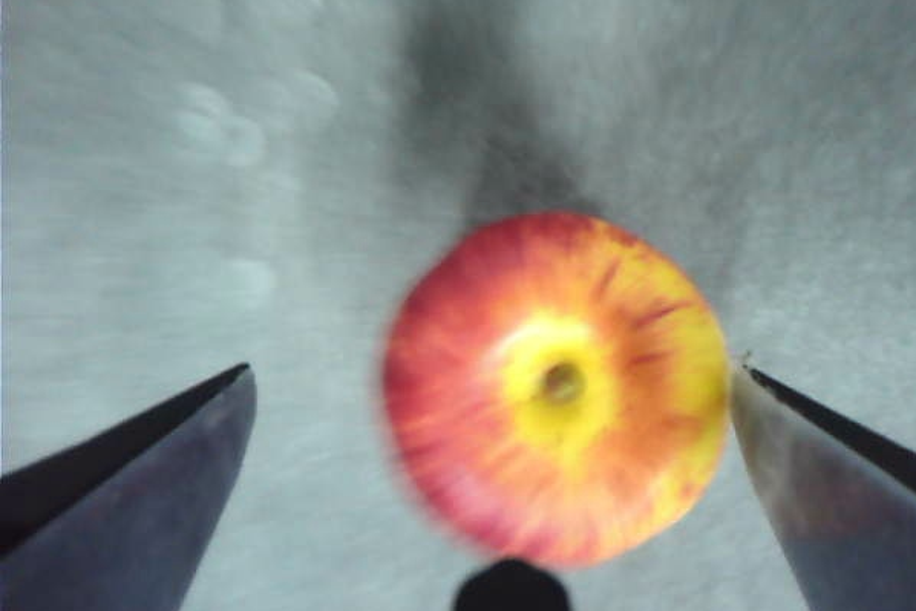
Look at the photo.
gripper has to go left to reach the apple at (558, 386)? Return a boolean.
False
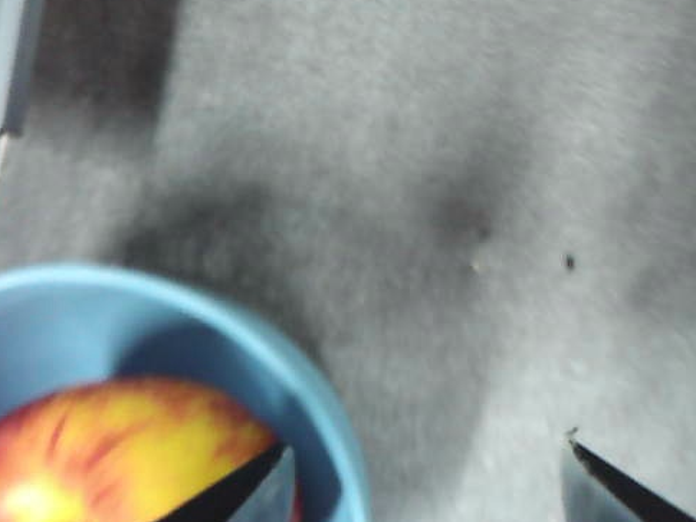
gripper has to go left to reach the apple at (105, 449)? Return a boolean.
True
